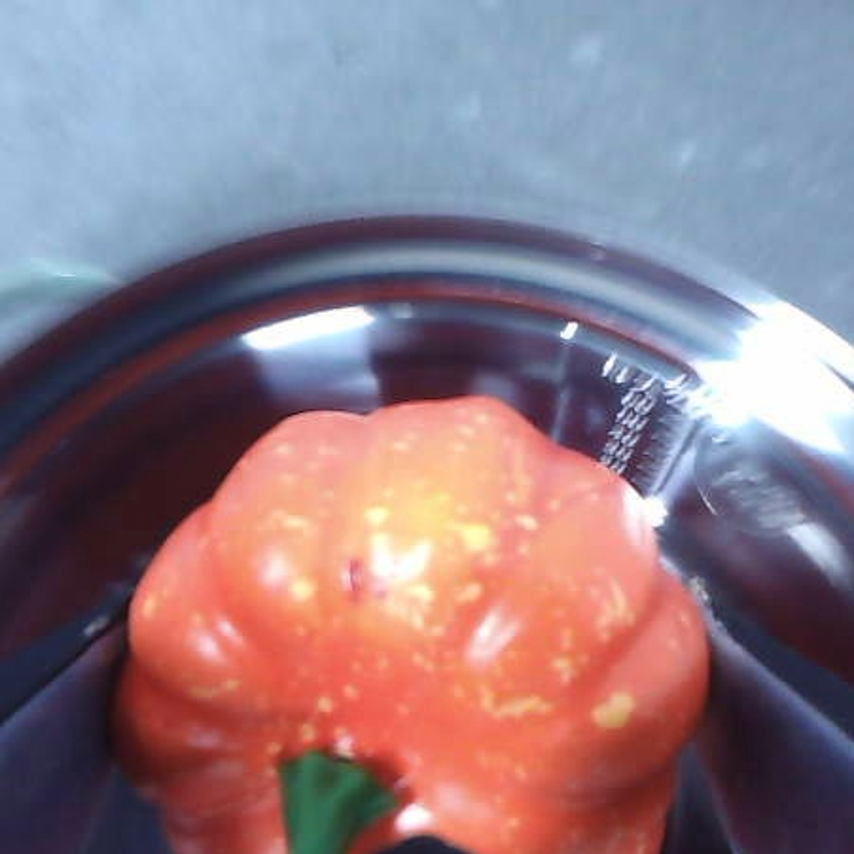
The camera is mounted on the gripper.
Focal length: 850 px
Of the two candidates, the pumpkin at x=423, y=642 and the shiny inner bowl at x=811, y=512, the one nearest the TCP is the pumpkin.
